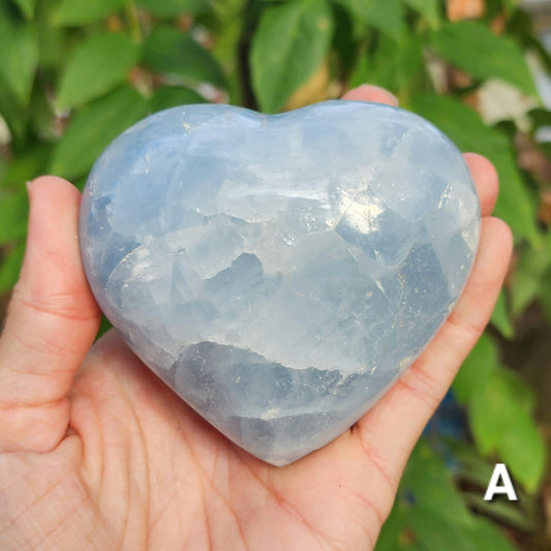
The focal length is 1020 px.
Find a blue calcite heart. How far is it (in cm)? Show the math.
Position in the image: (279, 259)
Edges: (87, 269), (475, 247)
Apparent size = sqrt((475 - 87)^2 + (269 - 247)^2) = 389 px
True size: about 10.7 cm
Depth = focal length * true size / apparent size = 1020 * 10.7 / 389 = 28.1 cm
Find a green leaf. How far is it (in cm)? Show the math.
Position in the image: (492, 150)
Edges: (434, 94), (541, 244)
Apparent size = sqrt((541 - 434)^2 + (244 - 94)^2) = 184 px
True size: about 6.0 cm
Depth = focal length * true size / apparent size = 1020 * 6.0 / 184 = 33.3 cm
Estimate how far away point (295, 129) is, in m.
0.29
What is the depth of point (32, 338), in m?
0.28
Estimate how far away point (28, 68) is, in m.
0.31
